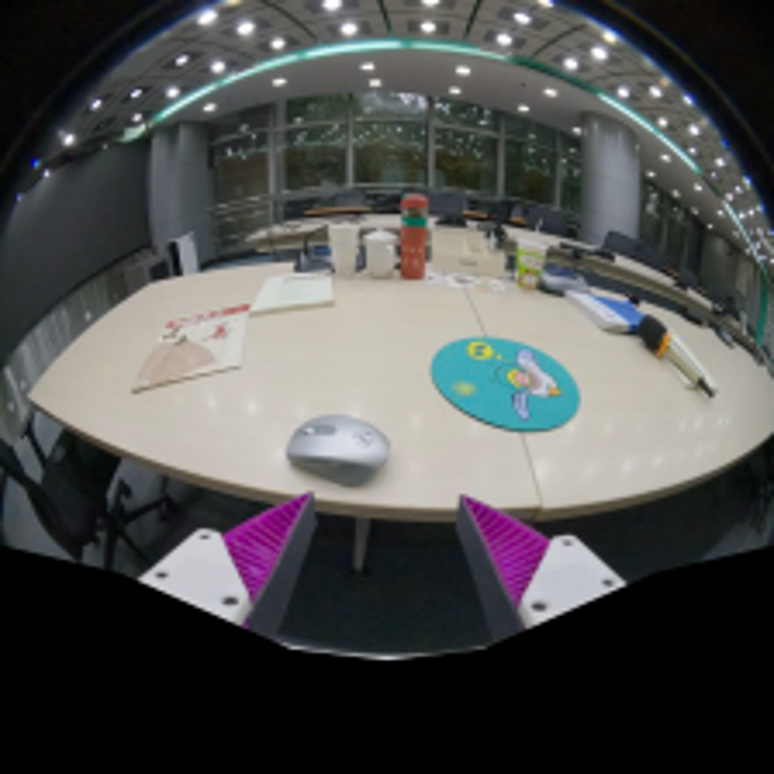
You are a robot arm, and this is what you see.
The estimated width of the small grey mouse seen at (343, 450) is two inches.
